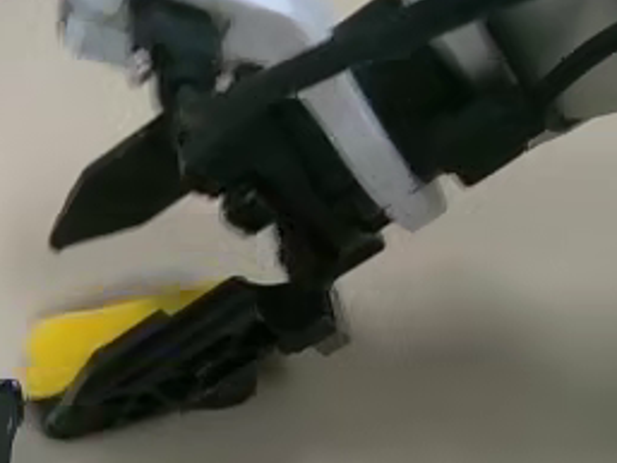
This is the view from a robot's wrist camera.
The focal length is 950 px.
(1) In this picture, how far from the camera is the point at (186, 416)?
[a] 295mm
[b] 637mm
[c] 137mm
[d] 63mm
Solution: [a] 295mm
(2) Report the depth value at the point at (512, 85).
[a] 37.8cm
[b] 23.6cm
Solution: [b] 23.6cm
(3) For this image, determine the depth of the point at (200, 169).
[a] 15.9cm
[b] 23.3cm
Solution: [b] 23.3cm
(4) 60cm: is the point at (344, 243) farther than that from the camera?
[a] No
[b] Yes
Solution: [a] No
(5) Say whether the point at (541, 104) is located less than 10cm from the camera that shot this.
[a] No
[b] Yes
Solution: [a] No
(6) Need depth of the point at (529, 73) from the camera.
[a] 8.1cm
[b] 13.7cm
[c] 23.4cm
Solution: [c] 23.4cm
